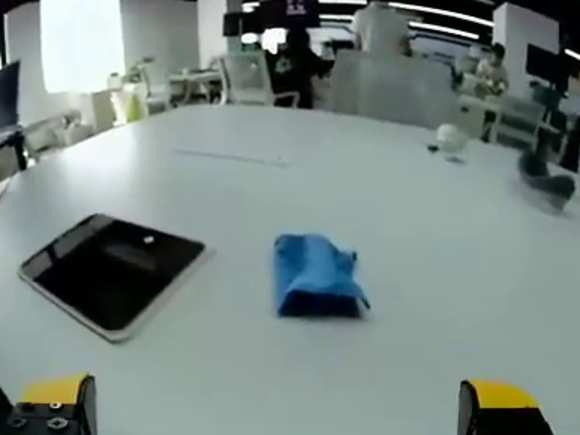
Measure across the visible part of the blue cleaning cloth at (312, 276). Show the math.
Physical span ≈ 7.8 cm
Opposite edges: (275, 276), (352, 276)
Span in the image = 352 − 275 = 77 px
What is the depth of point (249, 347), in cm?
25.3
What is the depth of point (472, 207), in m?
0.466
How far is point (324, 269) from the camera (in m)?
0.291
